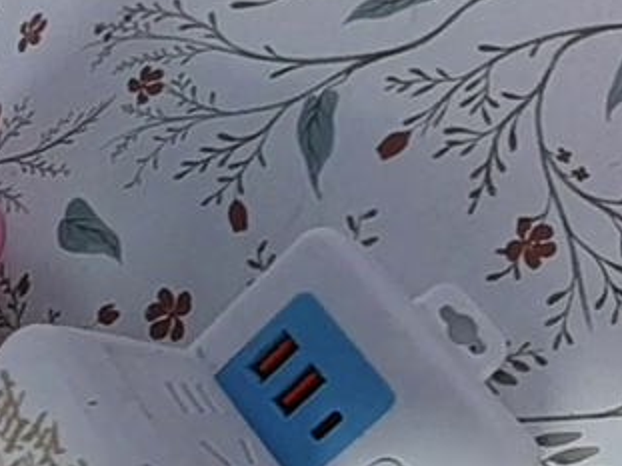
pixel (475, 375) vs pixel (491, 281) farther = Pixel (491, 281)
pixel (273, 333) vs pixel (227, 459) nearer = Pixel (227, 459)
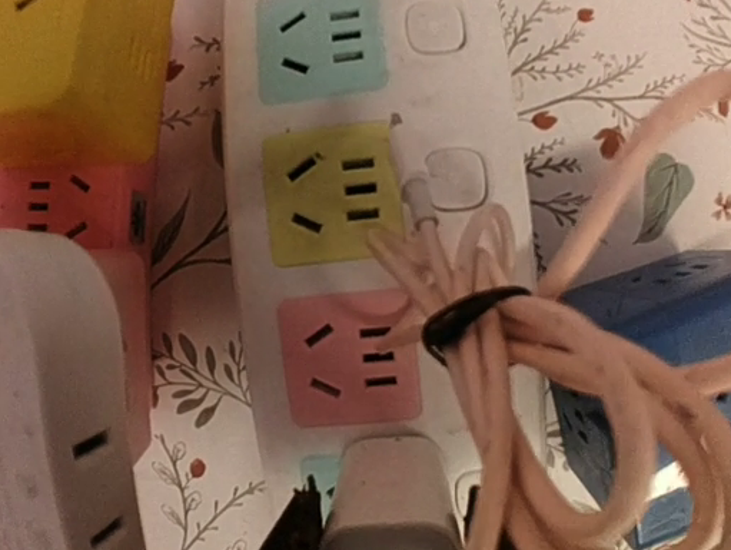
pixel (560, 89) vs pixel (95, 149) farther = Pixel (560, 89)
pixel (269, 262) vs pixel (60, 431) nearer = Pixel (60, 431)
